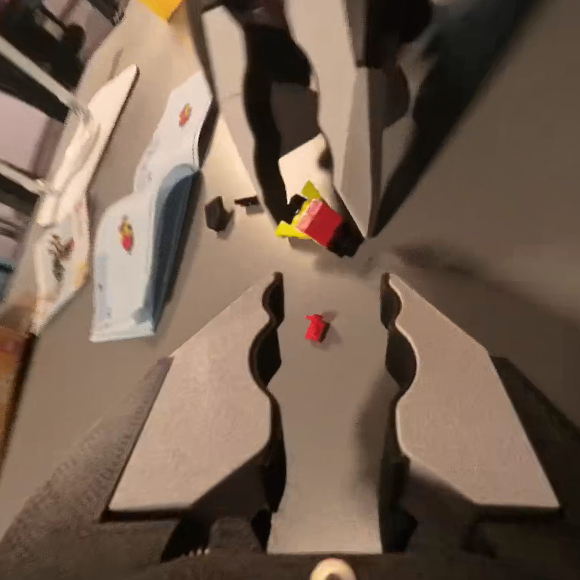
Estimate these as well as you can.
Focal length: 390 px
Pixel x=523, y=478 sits 6.0 cm from the camera.
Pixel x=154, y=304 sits 29.0 cm from the camera.
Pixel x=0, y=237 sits 410.9 cm from the camera.
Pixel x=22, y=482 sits 34.0 cm from the camera.
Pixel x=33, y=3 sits 213.7 cm from the camera.
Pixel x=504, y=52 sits 16.6 cm from the camera.
